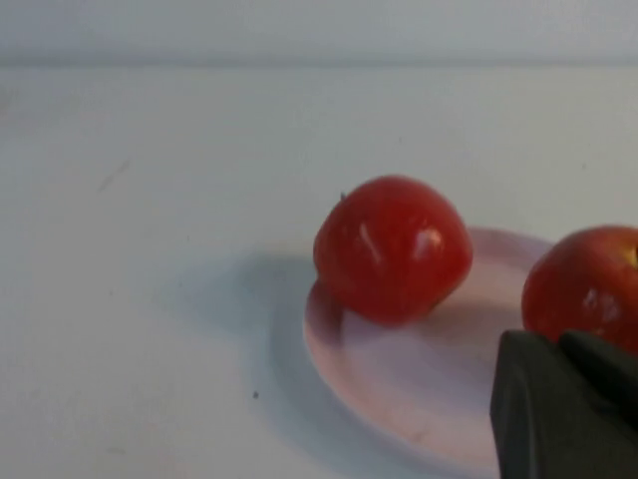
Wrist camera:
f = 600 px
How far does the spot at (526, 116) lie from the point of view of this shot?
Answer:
approx. 60.5 cm
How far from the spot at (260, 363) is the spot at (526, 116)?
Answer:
approx. 42.2 cm
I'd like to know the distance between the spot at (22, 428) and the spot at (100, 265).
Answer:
approx. 13.1 cm
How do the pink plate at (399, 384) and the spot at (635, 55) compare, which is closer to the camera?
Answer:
the pink plate at (399, 384)
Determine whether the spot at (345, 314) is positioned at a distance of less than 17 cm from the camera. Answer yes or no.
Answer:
no
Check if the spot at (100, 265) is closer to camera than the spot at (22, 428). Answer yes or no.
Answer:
no
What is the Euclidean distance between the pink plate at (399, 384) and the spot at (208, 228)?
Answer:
approx. 19.5 cm
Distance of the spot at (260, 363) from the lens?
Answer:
approx. 31.6 cm
